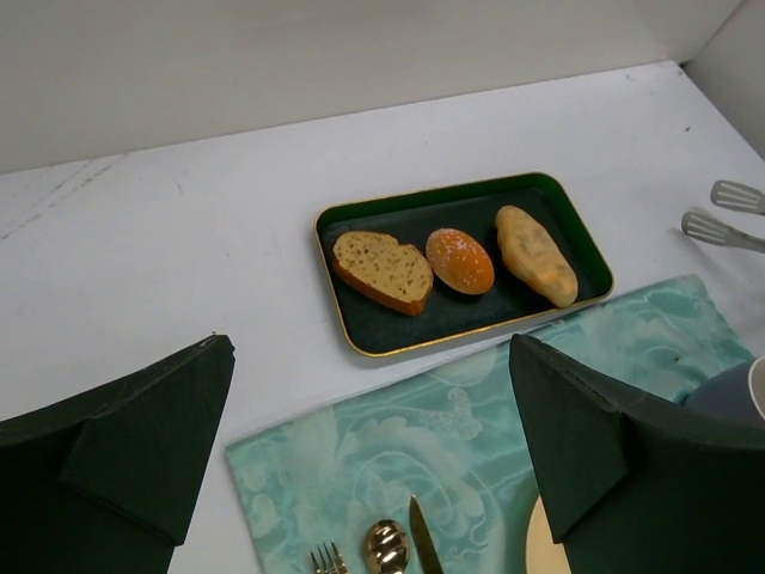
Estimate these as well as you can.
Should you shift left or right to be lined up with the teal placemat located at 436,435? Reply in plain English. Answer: I'm going with right.
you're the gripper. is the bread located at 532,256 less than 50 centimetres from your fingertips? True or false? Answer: true
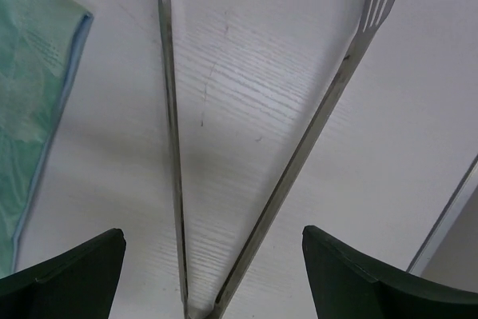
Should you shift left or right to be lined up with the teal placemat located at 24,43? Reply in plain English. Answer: I'm going with left.
